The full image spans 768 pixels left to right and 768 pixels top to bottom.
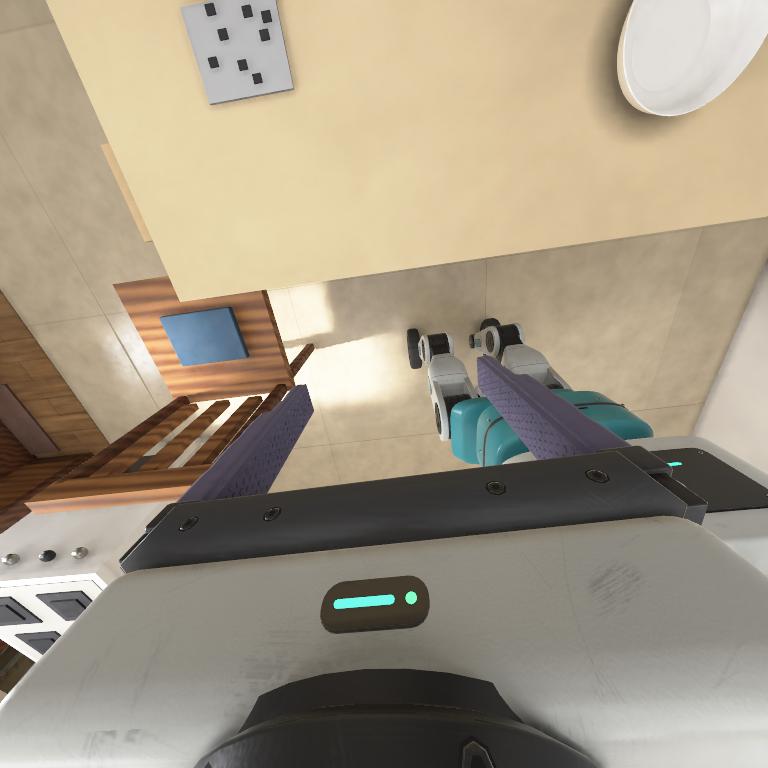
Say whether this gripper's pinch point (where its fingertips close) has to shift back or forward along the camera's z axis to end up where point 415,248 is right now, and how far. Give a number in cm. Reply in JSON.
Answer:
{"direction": "forward", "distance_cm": 40.3}

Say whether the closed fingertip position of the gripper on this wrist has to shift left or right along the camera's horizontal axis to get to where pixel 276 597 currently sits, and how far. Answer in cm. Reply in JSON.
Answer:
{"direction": "left", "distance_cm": 2.6}

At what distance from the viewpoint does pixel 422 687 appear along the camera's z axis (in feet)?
0.112

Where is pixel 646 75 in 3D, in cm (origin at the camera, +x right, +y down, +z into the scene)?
(47.0, -55.2, 48.6)

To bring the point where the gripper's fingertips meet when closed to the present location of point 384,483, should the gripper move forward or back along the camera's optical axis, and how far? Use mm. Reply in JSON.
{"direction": "back", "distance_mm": 132}

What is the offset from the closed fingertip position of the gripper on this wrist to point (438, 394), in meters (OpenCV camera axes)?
(0.159, 0.031, 0.612)

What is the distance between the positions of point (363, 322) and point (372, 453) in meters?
0.891

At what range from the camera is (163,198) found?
57.1cm

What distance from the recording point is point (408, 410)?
5.568ft

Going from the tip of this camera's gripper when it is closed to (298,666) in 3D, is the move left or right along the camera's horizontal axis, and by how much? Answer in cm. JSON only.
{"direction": "left", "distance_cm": 1.9}

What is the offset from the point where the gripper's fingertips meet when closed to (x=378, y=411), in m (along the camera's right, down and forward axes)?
(-0.040, 0.171, 1.492)

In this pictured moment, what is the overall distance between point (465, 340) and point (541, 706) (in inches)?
61.23

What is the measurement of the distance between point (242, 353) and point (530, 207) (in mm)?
982

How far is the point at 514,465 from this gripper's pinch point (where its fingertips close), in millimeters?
139

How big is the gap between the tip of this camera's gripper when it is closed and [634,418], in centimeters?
49.5

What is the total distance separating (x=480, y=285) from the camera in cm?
137.8

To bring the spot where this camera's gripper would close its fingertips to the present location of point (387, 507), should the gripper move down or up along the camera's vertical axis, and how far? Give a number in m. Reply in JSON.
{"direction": "down", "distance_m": 0.030}

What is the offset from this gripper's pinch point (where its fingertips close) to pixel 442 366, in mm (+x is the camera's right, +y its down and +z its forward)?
(189, -59, 695)

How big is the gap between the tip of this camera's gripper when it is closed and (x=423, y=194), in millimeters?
542

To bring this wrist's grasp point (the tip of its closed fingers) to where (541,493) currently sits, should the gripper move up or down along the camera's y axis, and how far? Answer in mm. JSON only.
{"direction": "down", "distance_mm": 25}
